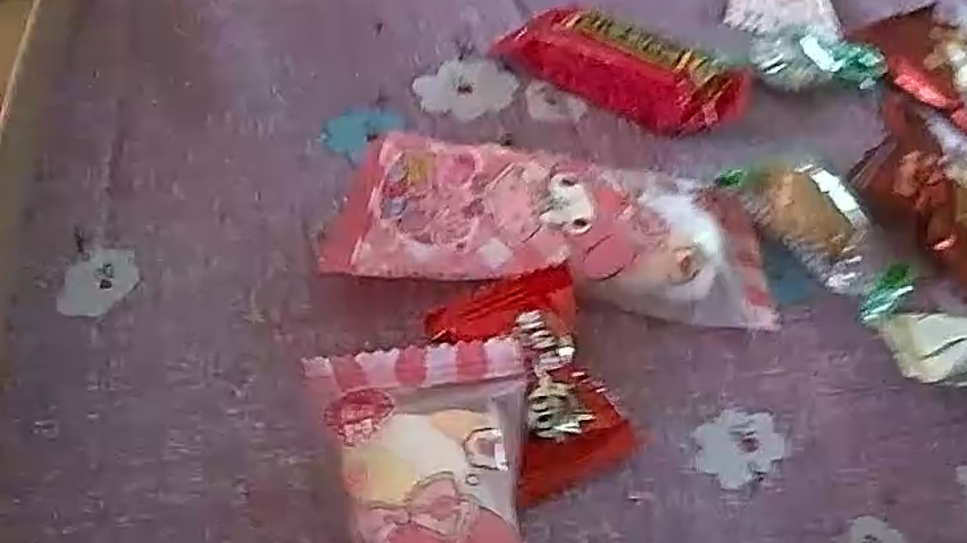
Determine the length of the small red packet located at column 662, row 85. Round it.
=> 6 centimeters
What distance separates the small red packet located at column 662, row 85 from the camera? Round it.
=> 20 centimeters
